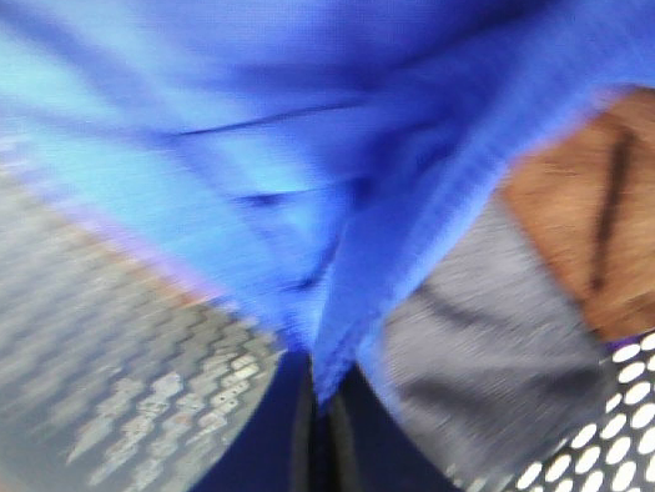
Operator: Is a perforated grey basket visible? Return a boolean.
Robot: true
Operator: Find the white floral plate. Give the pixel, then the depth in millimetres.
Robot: not in the image
